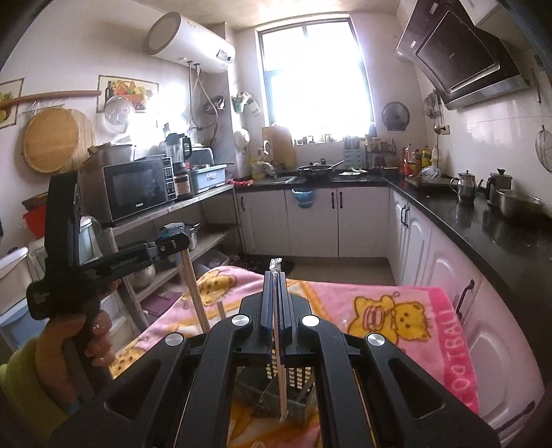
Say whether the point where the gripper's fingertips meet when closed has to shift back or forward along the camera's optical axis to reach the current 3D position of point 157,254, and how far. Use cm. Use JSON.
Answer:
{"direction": "forward", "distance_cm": 4.4}

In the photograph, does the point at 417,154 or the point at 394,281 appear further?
the point at 417,154

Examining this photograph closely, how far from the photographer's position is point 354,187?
147.2 centimetres

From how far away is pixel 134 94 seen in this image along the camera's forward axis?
3.484 feet

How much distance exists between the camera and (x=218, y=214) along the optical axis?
1906mm

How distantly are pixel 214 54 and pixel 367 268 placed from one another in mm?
2238

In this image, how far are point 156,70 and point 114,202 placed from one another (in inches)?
49.99

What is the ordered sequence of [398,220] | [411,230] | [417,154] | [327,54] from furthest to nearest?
[327,54]
[417,154]
[398,220]
[411,230]

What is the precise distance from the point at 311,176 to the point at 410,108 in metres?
1.284

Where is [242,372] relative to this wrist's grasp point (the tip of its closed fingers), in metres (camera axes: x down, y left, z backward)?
(0.181, 0.049, -0.130)

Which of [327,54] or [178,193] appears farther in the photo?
[327,54]

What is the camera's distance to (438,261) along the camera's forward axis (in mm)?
587

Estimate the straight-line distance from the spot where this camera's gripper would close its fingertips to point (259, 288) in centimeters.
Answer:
53.1

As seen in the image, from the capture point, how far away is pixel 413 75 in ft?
4.426

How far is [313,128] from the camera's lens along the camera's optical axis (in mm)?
2010

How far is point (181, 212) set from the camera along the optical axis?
1.672 m

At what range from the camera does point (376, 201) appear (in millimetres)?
1448

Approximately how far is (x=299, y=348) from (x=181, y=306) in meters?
0.611

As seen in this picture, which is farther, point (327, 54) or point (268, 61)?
point (268, 61)

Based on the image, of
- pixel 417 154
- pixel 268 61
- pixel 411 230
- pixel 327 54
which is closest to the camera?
pixel 411 230

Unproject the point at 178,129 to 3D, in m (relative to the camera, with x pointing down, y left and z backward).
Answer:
(-0.841, 0.825, -1.555)

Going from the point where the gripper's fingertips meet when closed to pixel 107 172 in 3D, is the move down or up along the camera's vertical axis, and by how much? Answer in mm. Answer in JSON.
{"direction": "up", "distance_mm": 278}

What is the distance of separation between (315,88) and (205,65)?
1.143 m

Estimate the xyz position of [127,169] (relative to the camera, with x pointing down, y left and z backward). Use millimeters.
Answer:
(-279, 706, -816)

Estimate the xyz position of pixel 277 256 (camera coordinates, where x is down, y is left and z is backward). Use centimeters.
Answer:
(26.5, -2.9, -188.3)

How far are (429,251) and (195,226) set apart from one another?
132.3 centimetres

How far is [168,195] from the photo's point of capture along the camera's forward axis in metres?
1.108
